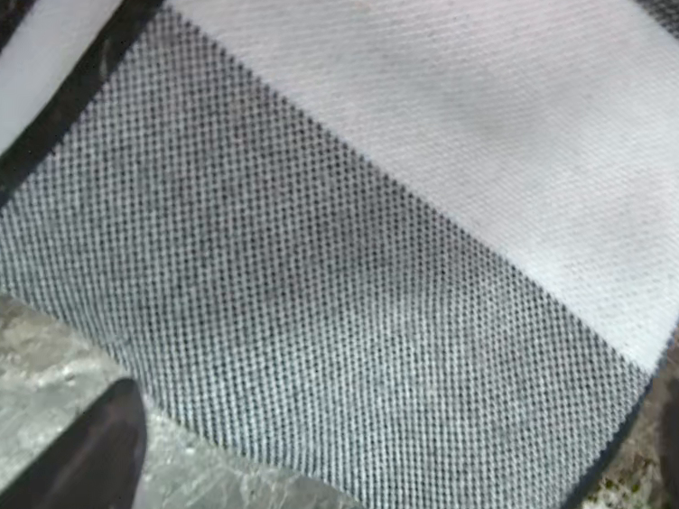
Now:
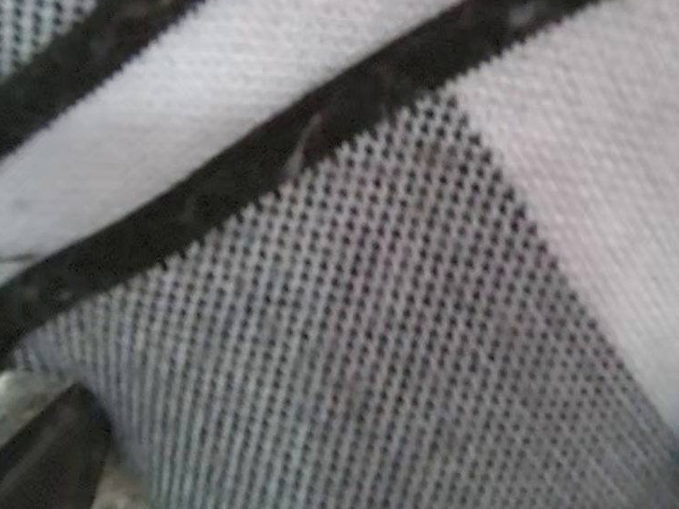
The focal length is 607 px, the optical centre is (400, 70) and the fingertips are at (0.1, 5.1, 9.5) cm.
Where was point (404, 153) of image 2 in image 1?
[157, 45]
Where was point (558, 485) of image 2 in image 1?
[303, 202]
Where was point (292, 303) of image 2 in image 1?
[127, 146]
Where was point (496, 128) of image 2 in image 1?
[196, 15]
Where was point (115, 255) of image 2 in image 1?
[24, 153]
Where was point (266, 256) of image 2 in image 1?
[106, 126]
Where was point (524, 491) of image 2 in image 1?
[284, 210]
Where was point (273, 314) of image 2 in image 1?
[119, 157]
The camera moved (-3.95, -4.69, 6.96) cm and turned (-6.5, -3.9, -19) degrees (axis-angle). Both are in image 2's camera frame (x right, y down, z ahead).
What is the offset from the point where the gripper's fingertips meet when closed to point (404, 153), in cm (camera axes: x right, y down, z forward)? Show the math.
Match in image 1: (157, 45)
Lens distortion: small
With the camera's turn undone = (157, 45) rotated by (6.5, 3.9, 19) degrees = (231, -93)
Disparity in y = -93 − 153 = -246 px
Pixels from centre = -93 − 70 = -163 px
Depth = (focal length × move down − pixels from centre × move ahead) ÷ disparity = (607 × (-4.69) − (-163) × 6.96) ÷ (-246) = (-2846.83 − (-1134.48)) ÷ (-246) = -1712.35 ÷ (-246) = 7.0 cm
Right of the camera = (x − centre x) × depth ÷ focal length = (404 − 400) × 7.0 ÷ 607 = 0.0 cm
Down from the camera = (y − centre y) × depth ÷ focal length = (153 − 70) × 7.0 ÷ 607 = 1.0 cm
Offset = (right, down, depth) − fingertips = (0.0, 1.0, 7.0) − (0.1, 5.1, 9.5) = (-0.1, -4.1, -2.5) cm
Would the fingertips close on that exact spot? no
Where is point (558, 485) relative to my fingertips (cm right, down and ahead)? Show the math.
Match in image 1: (303, 202)
Lens distortion: small
With the camera's turn undone = (303, 202) rotated by (6.5, 3.9, 19) degrees = (320, 101)
Disparity in y = 101 − 485 = -384 px
Pixels from centre = 101 − 70 = 31 px
Depth = (focal length × move down − pixels from centre × move ahead) ÷ disparity = (607 × (-4.69) − 31 × 6.96) ÷ (-384) = (-2846.83 − 215.76) ÷ (-384) = -3062.59 ÷ (-384) = 8.0 cm
Right of the camera ≈ 2.1 cm
Down from the camera ≈ 5.1 cm
Offset = (right, down, depth) − fingertips = (2.1, 5.1, 8.0) − (0.1, 5.1, 9.5) = (2.0, 0.0, -1.5) cm
Would the fingertips close on that exact spot? maybe
